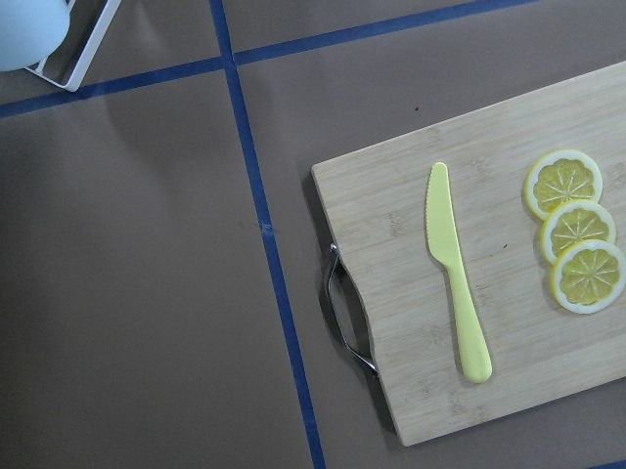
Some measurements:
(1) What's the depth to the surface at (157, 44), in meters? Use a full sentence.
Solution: The estimated depth of the surface at (157, 44) from the camera is 0.357 m.
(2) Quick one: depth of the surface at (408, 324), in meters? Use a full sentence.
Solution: The z-distance from the camera to the surface at (408, 324) is 0.364 m.
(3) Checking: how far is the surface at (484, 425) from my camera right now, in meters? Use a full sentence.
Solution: The estimated depth of the surface at (484, 425) from the camera is 0.380 m.
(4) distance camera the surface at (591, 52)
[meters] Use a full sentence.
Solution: The distance from the camera to the surface at (591, 52) comes out to 0.360 m.
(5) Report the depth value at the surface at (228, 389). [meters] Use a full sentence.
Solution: From the lens, the surface at (228, 389) is about 0.375 m away.
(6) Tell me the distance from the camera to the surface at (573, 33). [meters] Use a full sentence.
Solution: The distance between the lens and the surface at (573, 33) is 0.359 m.
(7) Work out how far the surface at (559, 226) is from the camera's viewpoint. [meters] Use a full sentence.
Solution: From the look of it, the surface at (559, 226) is 0.354 m from the camera.
